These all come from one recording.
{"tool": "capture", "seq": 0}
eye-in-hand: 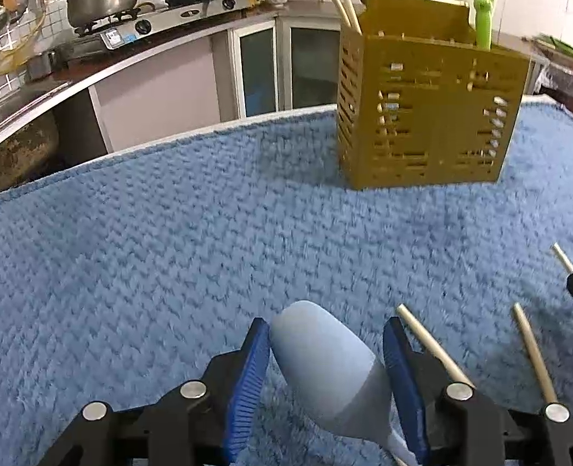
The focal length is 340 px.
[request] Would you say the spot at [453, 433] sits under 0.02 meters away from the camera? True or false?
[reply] false
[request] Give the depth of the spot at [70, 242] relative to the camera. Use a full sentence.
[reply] The distance from the camera to the spot at [70, 242] comes out to 0.255 meters.
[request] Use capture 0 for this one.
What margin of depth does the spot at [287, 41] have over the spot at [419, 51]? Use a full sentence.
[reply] The difference in camera distance, the spot at [287, 41] minus the spot at [419, 51], is 1.116 meters.
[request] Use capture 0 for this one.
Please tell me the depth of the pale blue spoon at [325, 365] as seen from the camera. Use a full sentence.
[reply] Measured from the camera, the pale blue spoon at [325, 365] is 0.104 meters away.
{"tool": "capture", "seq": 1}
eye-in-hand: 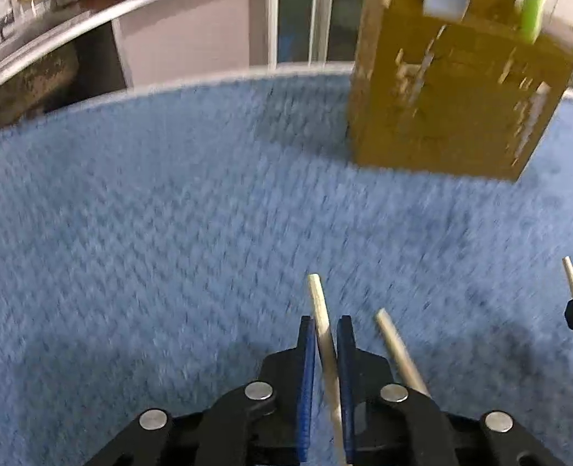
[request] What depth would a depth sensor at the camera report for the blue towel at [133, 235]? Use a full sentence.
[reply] The blue towel at [133, 235] is at a depth of 0.217 meters.
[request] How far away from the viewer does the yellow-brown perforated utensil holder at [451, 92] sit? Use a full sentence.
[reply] Seen from the camera, the yellow-brown perforated utensil holder at [451, 92] lies at a depth of 0.193 meters.
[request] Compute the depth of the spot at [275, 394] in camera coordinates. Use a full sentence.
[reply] The spot at [275, 394] is at a depth of 0.074 meters.
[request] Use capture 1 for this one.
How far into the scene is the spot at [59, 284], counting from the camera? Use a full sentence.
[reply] From where the picture was taken, the spot at [59, 284] is about 0.194 meters away.
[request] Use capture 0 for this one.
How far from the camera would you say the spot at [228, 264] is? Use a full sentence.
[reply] The distance from the camera to the spot at [228, 264] is 0.229 meters.
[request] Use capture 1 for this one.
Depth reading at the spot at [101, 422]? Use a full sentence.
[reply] From the look of it, the spot at [101, 422] is 0.143 meters from the camera.
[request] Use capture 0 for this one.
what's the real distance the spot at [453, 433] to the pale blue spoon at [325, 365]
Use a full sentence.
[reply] A straight line from the spot at [453, 433] to the pale blue spoon at [325, 365] would be 0.053 meters long.
